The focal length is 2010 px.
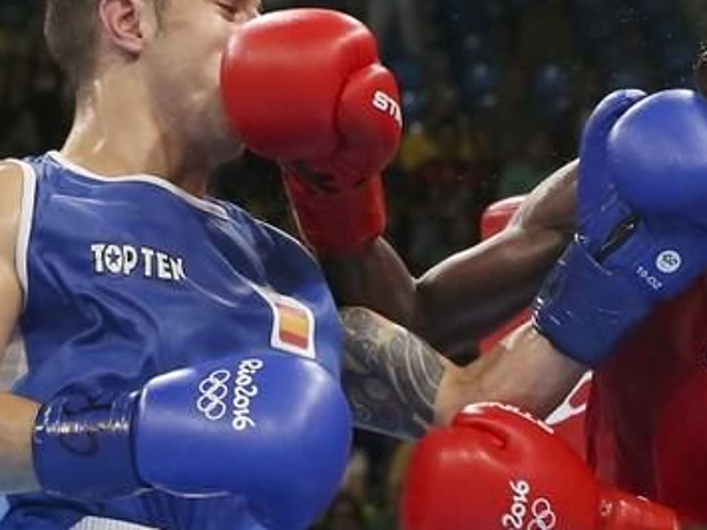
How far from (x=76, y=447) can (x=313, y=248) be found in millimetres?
731

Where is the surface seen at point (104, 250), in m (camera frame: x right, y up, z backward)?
(-0.24, 0.01, -2.00)

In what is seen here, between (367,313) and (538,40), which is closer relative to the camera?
(367,313)

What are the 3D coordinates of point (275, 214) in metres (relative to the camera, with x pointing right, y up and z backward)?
(-0.27, 0.18, -7.00)

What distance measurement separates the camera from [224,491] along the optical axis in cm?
170

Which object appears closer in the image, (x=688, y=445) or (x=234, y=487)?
(x=234, y=487)

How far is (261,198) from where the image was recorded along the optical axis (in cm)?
680

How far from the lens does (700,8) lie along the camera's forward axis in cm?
768

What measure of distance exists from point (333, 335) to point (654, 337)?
35 centimetres

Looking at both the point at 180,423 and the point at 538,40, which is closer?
the point at 180,423

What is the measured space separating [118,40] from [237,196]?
4545 millimetres

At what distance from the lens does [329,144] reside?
2.19 m

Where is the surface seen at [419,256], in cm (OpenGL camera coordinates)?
(22, 3, -686)

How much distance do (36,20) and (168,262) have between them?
624 centimetres

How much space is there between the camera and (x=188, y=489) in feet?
5.60

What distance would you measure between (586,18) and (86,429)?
21.0 feet

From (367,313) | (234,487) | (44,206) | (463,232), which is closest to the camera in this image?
(234,487)

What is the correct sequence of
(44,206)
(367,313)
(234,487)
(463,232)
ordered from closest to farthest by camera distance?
(234,487), (44,206), (367,313), (463,232)

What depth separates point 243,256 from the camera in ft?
7.07

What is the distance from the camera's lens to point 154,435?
170 centimetres

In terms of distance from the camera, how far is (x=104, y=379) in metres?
1.94

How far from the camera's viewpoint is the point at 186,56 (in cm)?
215

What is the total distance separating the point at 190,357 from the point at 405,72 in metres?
6.08
